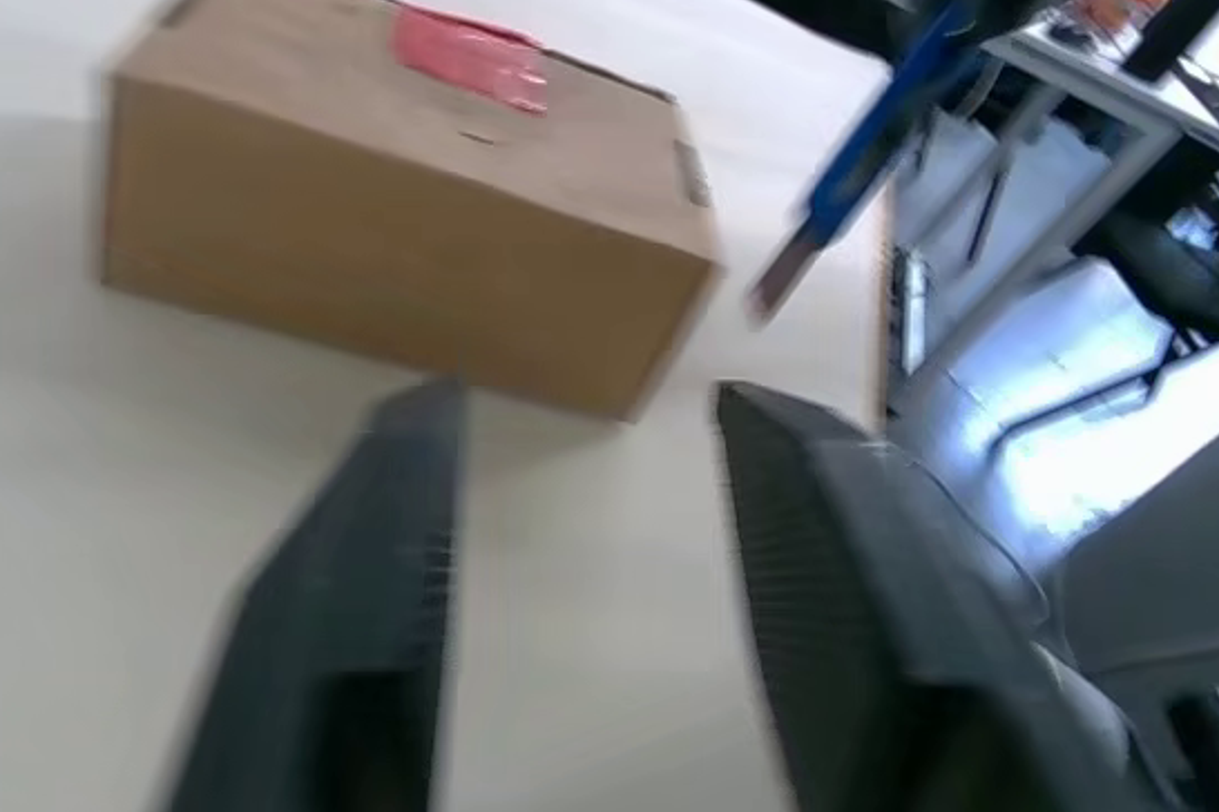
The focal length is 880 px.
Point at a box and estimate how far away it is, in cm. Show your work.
Location: (309, 188)
Opposite edges: (113, 97), (716, 269)
Apparent size = √((716 − 113)² + (269 − 97)²) = 627 px
Actual size ≈ 13.6 cm
Distance from the camera = focal length × actual size / apparent size = 880 × 13.6 / 627 = 19.1 cm
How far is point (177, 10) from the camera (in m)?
0.206
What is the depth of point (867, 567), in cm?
6.1
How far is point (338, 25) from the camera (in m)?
0.229
